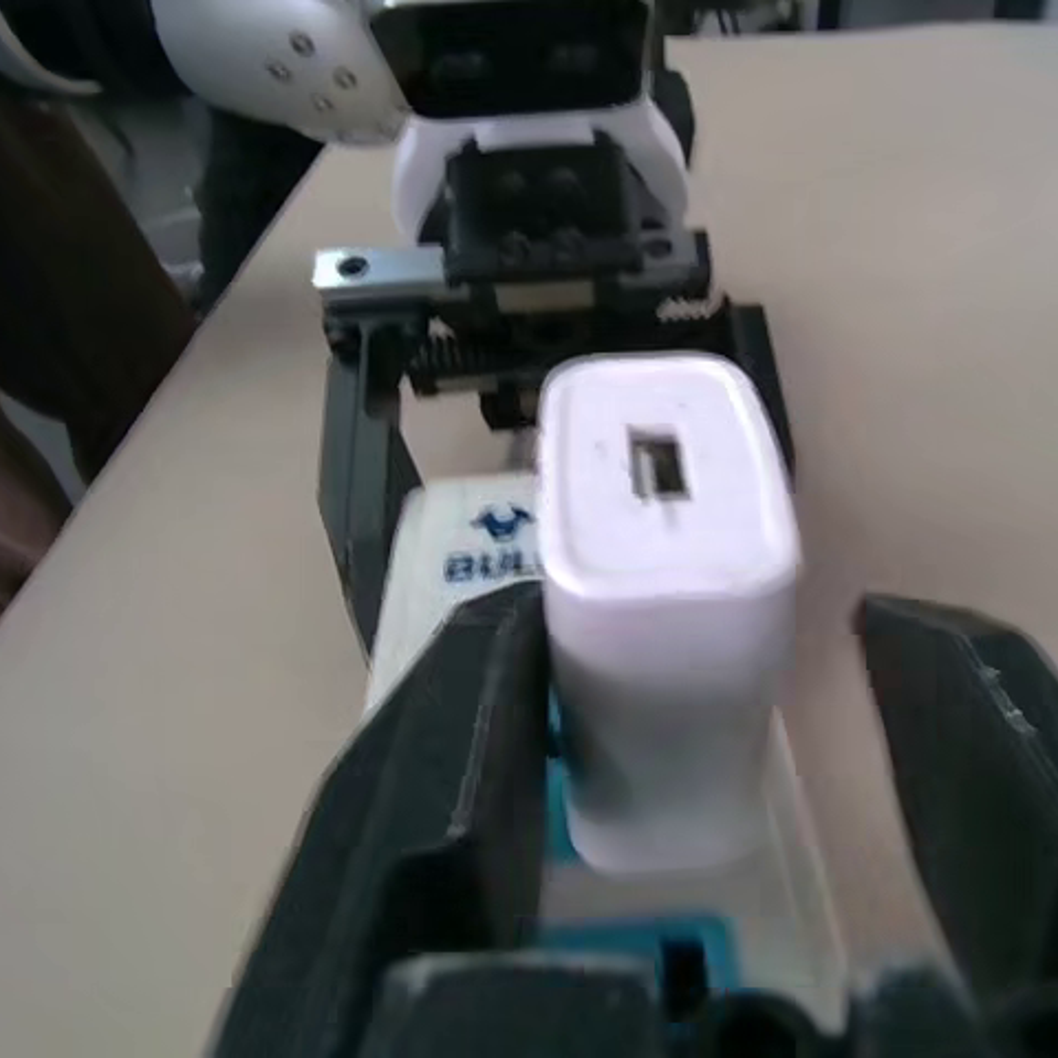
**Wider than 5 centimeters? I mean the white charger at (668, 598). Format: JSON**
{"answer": false}

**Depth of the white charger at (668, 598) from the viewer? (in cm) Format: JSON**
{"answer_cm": 7.7}

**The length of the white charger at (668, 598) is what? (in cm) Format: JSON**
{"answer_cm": 6.2}

